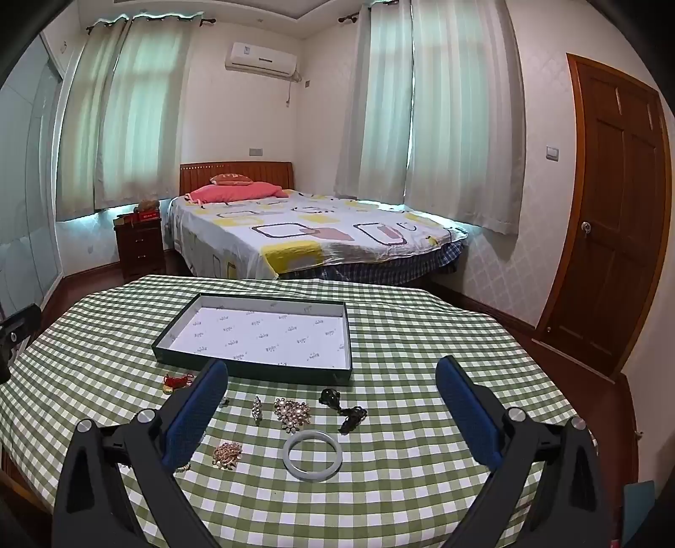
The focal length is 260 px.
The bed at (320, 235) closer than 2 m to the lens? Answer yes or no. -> Yes.
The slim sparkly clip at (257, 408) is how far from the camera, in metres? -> Approximately 0.31 m.
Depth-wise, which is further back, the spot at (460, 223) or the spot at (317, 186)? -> The spot at (317, 186).
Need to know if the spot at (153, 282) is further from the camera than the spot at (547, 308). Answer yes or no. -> No.
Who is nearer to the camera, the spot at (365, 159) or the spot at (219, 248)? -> The spot at (219, 248).
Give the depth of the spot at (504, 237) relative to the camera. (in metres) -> Approximately 1.40 m.
